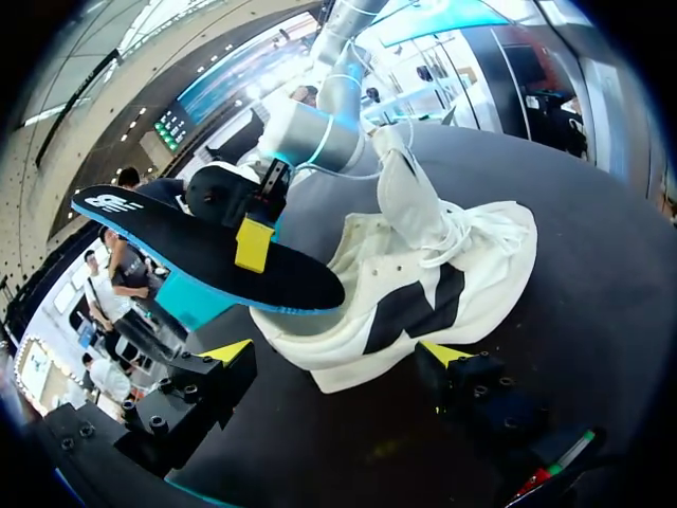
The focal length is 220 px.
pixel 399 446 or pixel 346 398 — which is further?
pixel 346 398

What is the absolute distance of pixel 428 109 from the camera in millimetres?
3468

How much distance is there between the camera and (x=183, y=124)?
4.89m

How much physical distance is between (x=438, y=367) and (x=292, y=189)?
0.95 metres

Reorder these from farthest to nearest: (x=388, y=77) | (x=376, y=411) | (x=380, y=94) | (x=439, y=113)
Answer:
(x=380, y=94) → (x=388, y=77) → (x=439, y=113) → (x=376, y=411)

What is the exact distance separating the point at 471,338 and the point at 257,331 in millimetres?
316

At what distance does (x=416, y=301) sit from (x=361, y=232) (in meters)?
0.07

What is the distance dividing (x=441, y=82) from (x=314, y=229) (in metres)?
2.44

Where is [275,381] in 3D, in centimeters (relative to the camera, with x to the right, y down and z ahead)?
(-7.8, 15.7, 25.1)

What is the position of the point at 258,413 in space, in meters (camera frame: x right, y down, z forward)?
(-0.098, 0.195, 0.222)

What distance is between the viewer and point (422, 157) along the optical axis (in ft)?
1.59

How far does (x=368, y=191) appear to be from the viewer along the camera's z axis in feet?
1.64

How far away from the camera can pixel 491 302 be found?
5.85 inches

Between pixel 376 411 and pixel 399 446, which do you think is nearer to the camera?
pixel 399 446

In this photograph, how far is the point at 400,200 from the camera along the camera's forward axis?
0.11 meters

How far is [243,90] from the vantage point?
485.0 cm

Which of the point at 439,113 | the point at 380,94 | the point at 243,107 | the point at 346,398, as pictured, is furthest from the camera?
the point at 243,107

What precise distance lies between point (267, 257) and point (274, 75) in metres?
7.31

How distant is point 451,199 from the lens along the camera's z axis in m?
0.32

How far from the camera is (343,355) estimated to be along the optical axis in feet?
0.53

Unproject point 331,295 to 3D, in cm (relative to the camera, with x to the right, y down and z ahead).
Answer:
(-0.4, 2.7, 16.6)

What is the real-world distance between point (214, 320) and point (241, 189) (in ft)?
1.26
